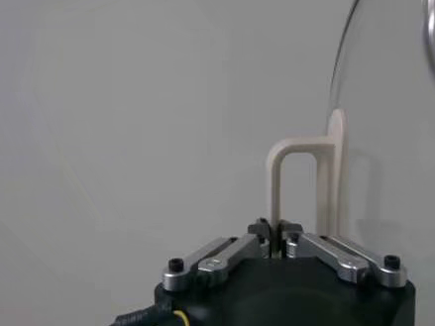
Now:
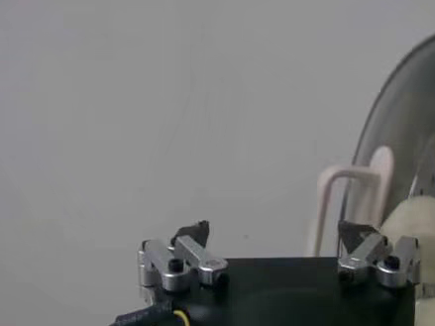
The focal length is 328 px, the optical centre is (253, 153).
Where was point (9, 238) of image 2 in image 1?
[65, 75]
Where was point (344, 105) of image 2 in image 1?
out of view
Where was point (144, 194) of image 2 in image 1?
[194, 13]
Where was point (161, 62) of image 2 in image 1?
out of view
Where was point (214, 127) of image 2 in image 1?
out of view
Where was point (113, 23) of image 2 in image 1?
out of view
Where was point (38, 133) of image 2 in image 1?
out of view
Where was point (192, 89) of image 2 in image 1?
out of view
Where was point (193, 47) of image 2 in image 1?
out of view
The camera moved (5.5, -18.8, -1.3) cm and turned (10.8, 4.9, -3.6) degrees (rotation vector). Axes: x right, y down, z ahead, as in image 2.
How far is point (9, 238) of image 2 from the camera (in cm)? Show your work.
In image 1: (65, 75)
Lens distortion: small
Corrected for the turn = (65, 75) rotated by (-10.8, -4.9, 3.6) degrees = (36, 123)
Parallax in y = 123 - 238 = -115 px
Pixels from centre = 123 - 153 = -30 px
Depth = (focal length * move down - pixels from centre * move ahead) / parallax = (328 * (-18.8) - (-30) * (-1.3)) / (-115) = (-6166.4 - 39) / (-115) = -6205.4 / (-115) = 54.0 cm
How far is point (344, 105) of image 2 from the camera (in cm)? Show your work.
In image 1: out of view, so can't triangulate
Estimated depth ≈ 52.4 cm
